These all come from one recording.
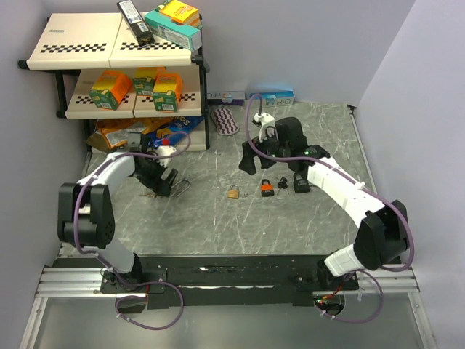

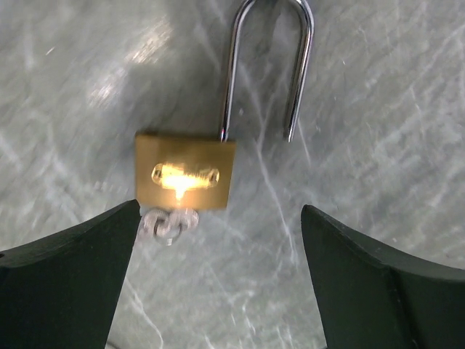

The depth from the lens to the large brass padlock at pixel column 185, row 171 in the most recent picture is 16.3 cm.
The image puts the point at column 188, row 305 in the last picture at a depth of 23.7 cm.
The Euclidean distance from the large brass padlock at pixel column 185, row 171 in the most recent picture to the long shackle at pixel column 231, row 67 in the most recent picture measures 6.4 cm.
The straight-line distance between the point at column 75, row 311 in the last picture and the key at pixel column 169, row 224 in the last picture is 10.8 cm.
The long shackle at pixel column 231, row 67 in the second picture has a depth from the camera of 15.6 cm.
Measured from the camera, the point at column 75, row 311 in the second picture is 9.0 cm away.
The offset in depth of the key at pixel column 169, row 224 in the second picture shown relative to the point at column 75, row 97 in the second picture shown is 4.3 cm.
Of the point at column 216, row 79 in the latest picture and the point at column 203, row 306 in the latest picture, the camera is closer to the point at column 216, row 79 in the latest picture.
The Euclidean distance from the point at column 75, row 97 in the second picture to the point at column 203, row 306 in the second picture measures 18.5 cm.
